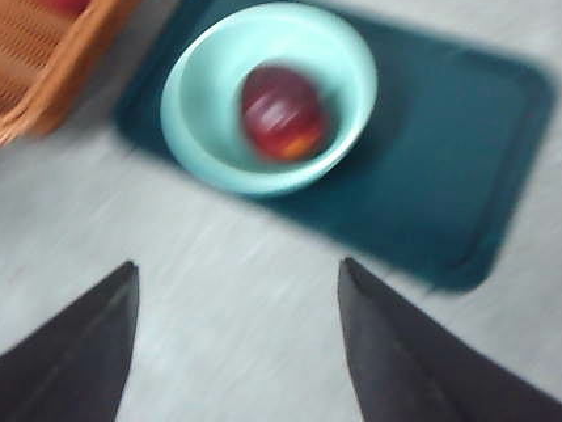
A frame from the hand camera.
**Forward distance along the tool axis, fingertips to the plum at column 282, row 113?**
Close to 21.7 cm.

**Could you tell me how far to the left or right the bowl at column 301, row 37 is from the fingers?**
Probably 4.2 cm right.

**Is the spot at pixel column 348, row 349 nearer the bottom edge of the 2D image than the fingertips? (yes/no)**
Yes.

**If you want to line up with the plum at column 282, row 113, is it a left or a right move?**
It's right for the plum at column 282, row 113.

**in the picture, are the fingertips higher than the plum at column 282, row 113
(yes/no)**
No.

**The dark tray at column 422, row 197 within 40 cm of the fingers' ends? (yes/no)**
Yes

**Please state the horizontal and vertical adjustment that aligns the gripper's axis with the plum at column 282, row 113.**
To center the plum at column 282, row 113 on the tool axis, the gripper moves 2.6 cm right and 3.8 cm down.

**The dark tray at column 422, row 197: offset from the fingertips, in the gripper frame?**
Shift 11.3 cm right, 9.2 cm down and 21.6 cm forward.

